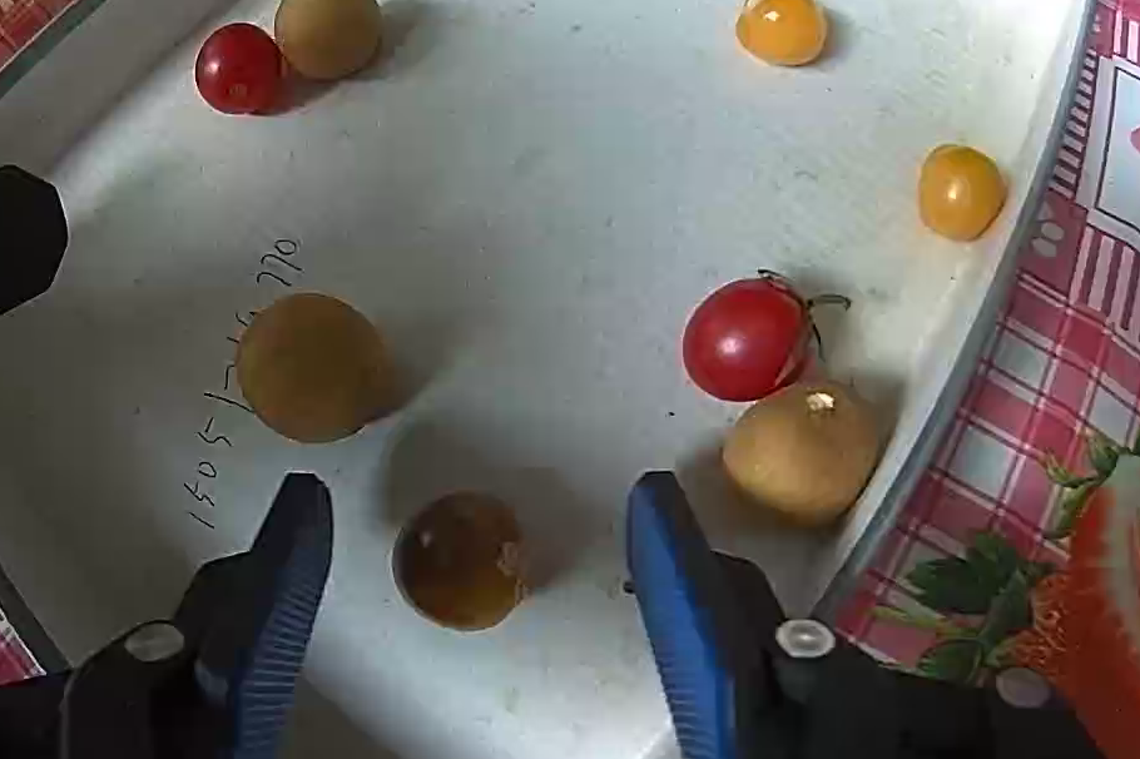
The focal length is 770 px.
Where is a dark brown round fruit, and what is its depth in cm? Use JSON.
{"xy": [460, 559], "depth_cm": 11.5}
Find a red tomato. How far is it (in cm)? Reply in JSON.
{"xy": [747, 337], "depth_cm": 12.5}
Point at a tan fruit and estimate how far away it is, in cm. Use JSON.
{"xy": [802, 452], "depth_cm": 11.2}
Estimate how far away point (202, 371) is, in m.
0.15
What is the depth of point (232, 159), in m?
0.18
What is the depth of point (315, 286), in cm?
15.9
